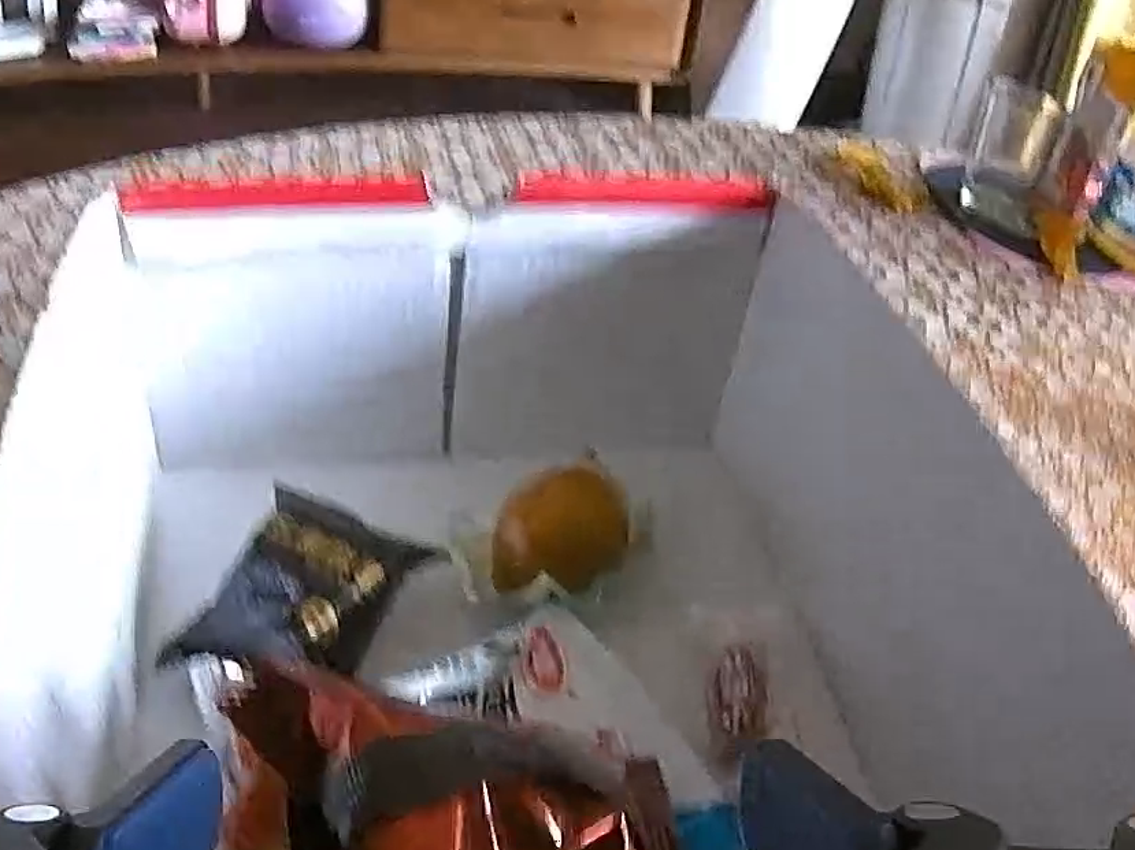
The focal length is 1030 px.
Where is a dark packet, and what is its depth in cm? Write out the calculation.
Location: (311, 581)
Opposite edges: (235, 561), (366, 656)
Size in pixels = √((366 − 235)² + (656 − 561)²) = 162 px
Physical size ≈ 4.3 cm
Depth = focal length × physical size ÷ size in pixels = 1030 × 4.3 ÷ 162 = 27.3 cm
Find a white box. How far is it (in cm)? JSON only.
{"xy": [838, 423], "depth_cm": 27.7}
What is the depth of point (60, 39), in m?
1.471
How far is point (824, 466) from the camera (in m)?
0.287
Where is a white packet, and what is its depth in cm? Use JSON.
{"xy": [564, 670], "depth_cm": 24.5}
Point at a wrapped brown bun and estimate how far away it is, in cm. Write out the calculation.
Location: (564, 526)
Opposite edges: (493, 526), (633, 526)
Size in pixels = 633 − 493 = 140 px
Physical size ≈ 4.2 cm
Depth = focal length × physical size ÷ size in pixels = 1030 × 4.2 ÷ 140 = 30.9 cm
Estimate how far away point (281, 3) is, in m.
1.428
